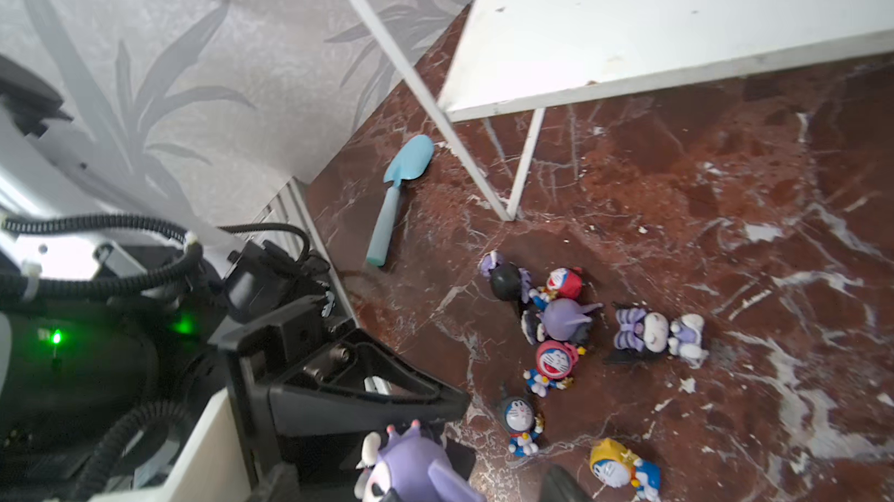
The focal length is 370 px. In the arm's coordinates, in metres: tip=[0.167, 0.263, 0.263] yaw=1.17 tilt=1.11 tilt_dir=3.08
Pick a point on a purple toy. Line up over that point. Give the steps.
Purple toy: pixel (410, 489)
Where the gripper would land: (469, 485)
Error right in the image: about -0.019 m
Error up in the image: about -0.001 m
Image right, in the arm's axes = (cos(yaw), sin(yaw)) = (cos(1.17), sin(1.17)) = (0.390, 0.921)
Image up, in the arm's axes = (-sin(yaw), cos(yaw)) = (-0.921, 0.390)
Move = error right * image right + error up * image up = -0.019 * (0.390, 0.921) + (-0.001) * (-0.921, 0.390) = (-0.006, -0.018) m
Target = tip + move = (0.167, 0.263) + (-0.006, -0.018) = (0.161, 0.245) m
Length of the move = sqrt((-0.006)^2 + (-0.018)^2) = 0.019 m
Lined up before moving (within 0.02 m)? 0.019 < 0.02, so yes
